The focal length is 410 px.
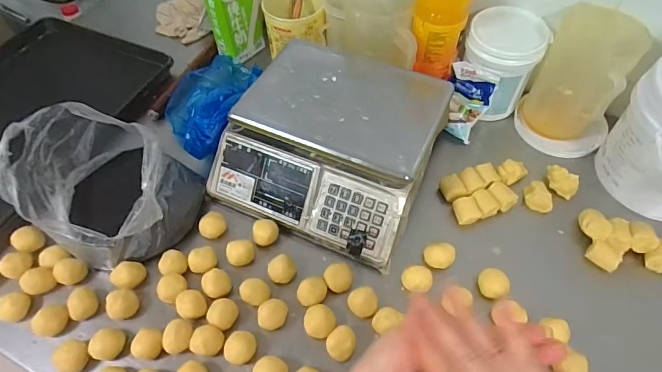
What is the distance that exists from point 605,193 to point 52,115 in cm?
91.1

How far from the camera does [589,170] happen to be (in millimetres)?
740

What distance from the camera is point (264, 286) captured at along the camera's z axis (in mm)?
620

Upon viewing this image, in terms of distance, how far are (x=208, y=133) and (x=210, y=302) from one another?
0.276m

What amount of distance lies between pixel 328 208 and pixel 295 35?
401mm

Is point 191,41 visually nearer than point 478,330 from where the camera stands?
No

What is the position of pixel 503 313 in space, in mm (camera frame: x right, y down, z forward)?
(242, 179, 582)

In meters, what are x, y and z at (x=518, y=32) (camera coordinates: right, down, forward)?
(0.314, -0.257, 0.695)

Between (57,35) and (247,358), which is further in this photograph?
(57,35)

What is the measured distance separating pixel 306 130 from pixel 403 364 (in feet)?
1.436

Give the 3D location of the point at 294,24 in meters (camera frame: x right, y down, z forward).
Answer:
(-0.073, -0.326, 0.837)

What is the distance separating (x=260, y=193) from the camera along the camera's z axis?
0.684 m

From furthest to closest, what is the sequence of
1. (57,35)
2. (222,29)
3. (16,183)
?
(57,35) → (222,29) → (16,183)

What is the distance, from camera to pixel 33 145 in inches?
25.15

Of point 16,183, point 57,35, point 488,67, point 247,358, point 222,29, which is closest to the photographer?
point 247,358

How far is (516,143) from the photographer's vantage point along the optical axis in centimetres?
81.3

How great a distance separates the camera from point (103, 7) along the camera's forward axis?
110.8 centimetres

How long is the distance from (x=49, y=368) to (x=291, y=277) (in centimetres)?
34.9

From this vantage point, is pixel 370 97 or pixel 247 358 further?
pixel 370 97

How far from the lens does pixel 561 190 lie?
706 mm

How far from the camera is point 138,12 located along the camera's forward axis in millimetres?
1169

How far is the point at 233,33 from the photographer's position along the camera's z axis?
87.1 centimetres

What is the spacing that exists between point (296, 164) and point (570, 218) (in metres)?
0.469
